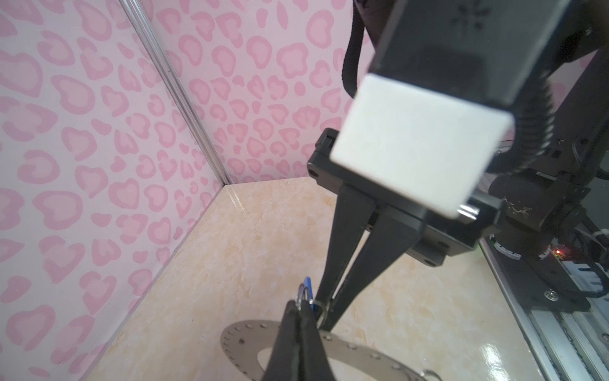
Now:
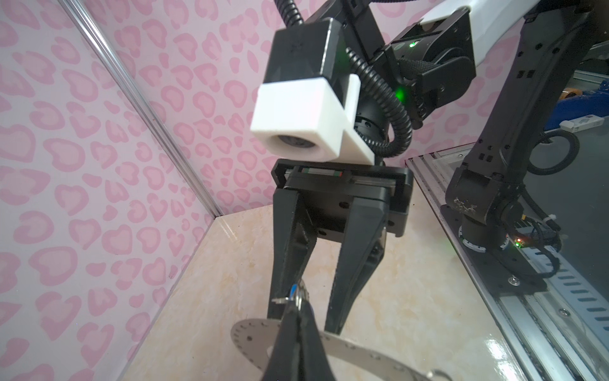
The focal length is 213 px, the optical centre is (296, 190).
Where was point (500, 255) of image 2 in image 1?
[538, 265]
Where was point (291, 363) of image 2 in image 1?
on the gripper
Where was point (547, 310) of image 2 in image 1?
[587, 332]
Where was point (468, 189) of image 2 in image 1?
[521, 189]
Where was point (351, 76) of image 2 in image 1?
moved
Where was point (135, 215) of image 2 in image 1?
[144, 170]
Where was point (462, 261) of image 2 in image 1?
[490, 265]
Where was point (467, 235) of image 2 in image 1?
[501, 238]
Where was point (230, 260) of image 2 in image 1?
[236, 229]
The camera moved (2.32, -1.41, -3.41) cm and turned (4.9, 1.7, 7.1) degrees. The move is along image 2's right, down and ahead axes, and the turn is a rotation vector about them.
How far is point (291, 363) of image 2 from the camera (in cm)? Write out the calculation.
Same point in image 1: it moves with the camera, so can't triangulate
Estimated depth ≈ 6.2 cm
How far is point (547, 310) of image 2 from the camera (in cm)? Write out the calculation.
Same point in image 1: (587, 332)
Lens distortion: small, but non-square pixels can throw off triangulation
Estimated depth ≈ 29.8 cm
